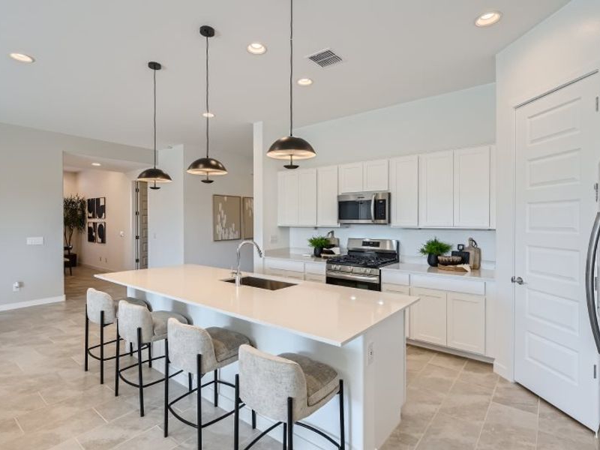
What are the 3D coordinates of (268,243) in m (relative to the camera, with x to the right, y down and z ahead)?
(-0.51, 0.29, 5.19)

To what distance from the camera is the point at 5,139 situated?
5221 millimetres

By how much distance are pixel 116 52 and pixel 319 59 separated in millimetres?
1882

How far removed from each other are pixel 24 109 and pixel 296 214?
413 cm

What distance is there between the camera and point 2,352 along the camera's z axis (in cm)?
362

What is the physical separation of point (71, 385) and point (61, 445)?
92cm

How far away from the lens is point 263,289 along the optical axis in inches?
109

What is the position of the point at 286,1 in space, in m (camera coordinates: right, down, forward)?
(-0.09, -1.58, 2.32)

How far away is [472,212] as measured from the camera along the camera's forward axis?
3561mm

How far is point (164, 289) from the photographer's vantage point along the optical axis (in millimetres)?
2691

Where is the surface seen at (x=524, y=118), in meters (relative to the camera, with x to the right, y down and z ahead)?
(1.88, -0.89, 2.75)

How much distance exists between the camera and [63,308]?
17.7 feet

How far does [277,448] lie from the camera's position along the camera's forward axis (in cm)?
211

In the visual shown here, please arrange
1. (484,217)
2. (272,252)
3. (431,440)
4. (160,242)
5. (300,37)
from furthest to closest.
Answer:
(160,242) → (272,252) → (484,217) → (300,37) → (431,440)

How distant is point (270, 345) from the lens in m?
2.33

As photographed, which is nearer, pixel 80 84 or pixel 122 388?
pixel 122 388

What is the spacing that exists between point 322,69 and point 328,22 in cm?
77

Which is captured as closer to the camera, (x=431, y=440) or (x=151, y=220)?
(x=431, y=440)

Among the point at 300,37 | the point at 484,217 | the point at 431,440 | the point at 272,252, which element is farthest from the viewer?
the point at 272,252

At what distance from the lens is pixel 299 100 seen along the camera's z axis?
419cm

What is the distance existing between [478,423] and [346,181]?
3.08 meters

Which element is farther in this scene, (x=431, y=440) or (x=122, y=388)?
(x=122, y=388)

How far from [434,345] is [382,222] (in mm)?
1521
